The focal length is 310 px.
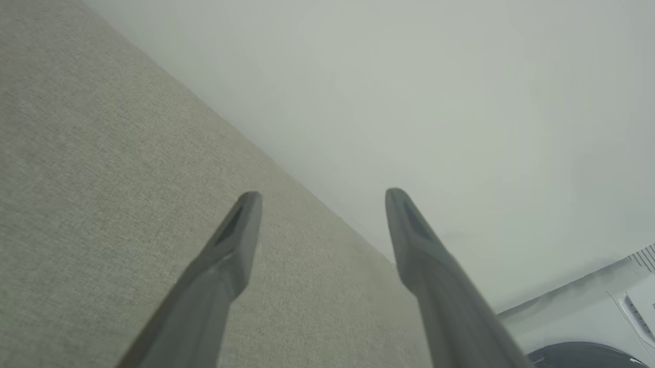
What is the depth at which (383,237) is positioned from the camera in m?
0.852

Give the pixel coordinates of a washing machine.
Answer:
[607, 345]

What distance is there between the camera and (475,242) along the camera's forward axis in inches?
35.60

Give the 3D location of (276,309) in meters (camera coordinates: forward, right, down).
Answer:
(0.283, -0.046, 0.112)

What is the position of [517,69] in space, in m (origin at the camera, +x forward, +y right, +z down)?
(0.603, 0.381, -0.231)

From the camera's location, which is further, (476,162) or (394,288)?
(476,162)

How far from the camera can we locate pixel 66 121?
224 millimetres

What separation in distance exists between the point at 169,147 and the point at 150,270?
0.127 m

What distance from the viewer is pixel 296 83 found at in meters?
0.581

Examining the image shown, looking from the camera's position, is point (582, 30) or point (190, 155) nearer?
point (190, 155)

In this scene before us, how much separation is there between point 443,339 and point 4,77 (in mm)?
299

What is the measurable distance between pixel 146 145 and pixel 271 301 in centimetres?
17.6

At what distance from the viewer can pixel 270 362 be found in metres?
0.246

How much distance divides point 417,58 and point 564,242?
31.93 inches

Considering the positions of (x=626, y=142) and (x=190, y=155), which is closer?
(x=190, y=155)

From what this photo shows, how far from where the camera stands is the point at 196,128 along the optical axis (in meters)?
0.356

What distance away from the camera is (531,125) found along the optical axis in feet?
2.245

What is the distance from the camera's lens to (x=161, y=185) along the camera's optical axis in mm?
259
